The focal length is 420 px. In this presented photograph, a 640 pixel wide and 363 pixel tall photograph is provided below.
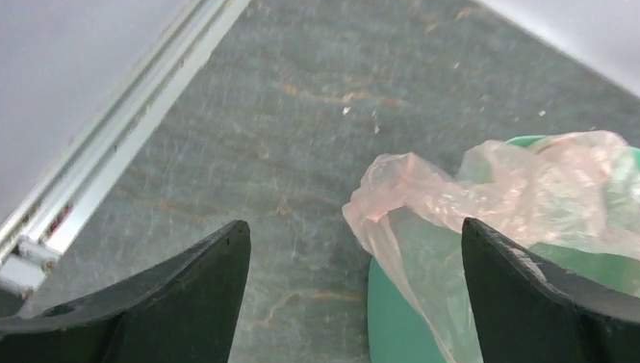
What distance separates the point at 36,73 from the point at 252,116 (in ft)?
0.693

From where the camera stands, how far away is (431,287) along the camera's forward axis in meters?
0.233

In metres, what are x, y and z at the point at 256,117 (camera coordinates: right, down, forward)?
(-0.076, -0.077, 0.515)

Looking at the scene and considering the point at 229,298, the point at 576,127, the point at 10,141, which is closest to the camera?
the point at 229,298

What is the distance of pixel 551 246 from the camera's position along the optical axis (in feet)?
0.683

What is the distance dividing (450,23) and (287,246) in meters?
0.441

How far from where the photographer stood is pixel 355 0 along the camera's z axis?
61.5cm

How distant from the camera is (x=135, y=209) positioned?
1.480 ft

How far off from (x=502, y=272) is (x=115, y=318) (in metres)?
0.086

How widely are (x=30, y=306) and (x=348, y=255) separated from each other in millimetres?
309

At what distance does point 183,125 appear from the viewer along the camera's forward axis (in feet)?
1.618

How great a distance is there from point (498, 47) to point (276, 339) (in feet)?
1.801

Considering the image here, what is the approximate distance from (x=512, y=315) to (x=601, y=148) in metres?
0.226

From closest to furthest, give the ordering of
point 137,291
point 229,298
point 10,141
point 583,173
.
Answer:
point 137,291
point 229,298
point 583,173
point 10,141

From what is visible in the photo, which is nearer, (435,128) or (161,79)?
(161,79)

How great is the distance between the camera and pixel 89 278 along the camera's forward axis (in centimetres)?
42.1

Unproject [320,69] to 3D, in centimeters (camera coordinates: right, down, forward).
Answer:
(0.1, -15.0, 56.0)

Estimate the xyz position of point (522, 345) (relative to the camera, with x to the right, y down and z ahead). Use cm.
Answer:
(4.6, 3.8, 9.1)

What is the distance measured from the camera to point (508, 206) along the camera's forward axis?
0.215 meters

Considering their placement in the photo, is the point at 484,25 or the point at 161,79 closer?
the point at 161,79

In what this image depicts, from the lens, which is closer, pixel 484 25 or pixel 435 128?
pixel 435 128

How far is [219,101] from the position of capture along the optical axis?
1.680 feet

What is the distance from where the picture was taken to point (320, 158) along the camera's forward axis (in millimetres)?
515
